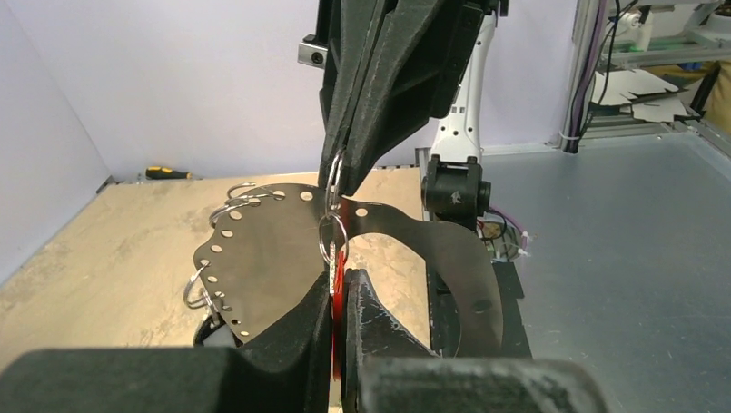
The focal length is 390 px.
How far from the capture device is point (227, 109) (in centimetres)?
81.8

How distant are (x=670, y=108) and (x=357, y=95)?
3.278 ft

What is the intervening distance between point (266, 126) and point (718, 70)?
5.019ft

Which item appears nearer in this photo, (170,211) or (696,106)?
(170,211)

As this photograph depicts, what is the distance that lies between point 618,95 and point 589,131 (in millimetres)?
168

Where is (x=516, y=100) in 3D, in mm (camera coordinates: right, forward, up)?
(291, 756, 205)

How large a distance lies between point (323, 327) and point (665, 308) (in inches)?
21.30

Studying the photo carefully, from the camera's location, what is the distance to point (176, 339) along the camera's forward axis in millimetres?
526

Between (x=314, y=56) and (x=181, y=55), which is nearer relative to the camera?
(x=314, y=56)

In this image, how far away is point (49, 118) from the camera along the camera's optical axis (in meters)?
0.788

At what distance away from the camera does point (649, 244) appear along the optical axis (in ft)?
1.828

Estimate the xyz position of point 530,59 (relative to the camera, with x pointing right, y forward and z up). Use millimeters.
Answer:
(300, 709, 267)

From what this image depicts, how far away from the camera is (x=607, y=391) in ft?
1.322

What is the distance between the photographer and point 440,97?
0.605ft

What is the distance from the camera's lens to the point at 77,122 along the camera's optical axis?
2.799ft

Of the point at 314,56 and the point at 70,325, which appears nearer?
the point at 314,56

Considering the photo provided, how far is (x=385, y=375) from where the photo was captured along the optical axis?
0.110 ft

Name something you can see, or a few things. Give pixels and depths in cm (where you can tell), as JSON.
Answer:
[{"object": "thin silver ring", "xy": [333, 174]}, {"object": "small silver ring", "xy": [332, 235]}, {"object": "key", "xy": [340, 303], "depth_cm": 11.5}]
